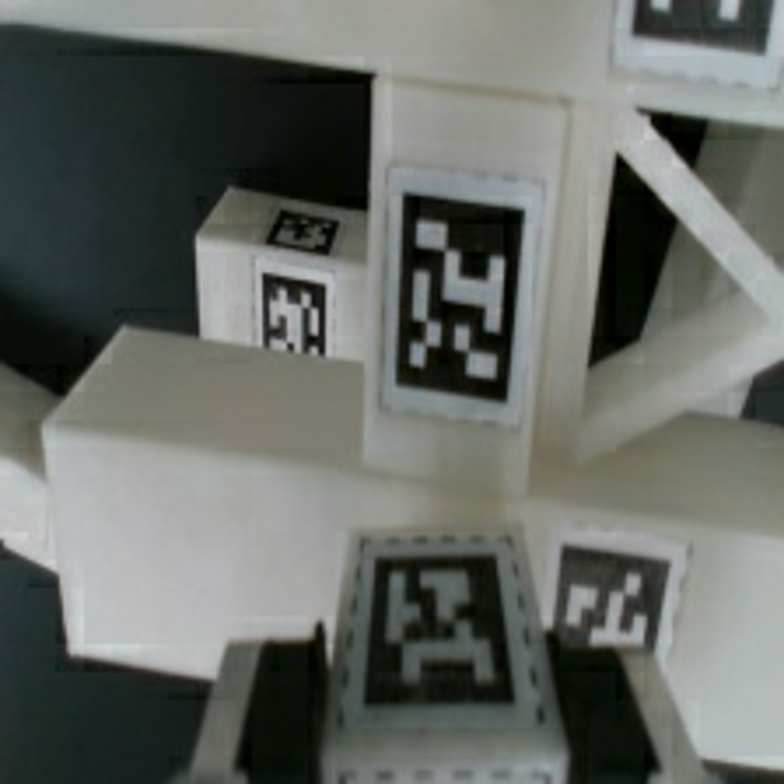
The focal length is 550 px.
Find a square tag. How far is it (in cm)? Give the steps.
Location: (460, 250)
Edge pixels: (385, 291), (531, 302)
Apparent size = sqrt((531 - 385)^2 + (302 - 291)^2) = 146 px
Physical size ≈ 2.4 cm
Distance from the camera = focal length * physical size / apparent size = 550 * 2.4 / 146 = 9.0 cm
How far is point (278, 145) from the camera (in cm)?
19.1
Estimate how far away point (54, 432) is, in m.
0.10
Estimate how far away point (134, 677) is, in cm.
24.6
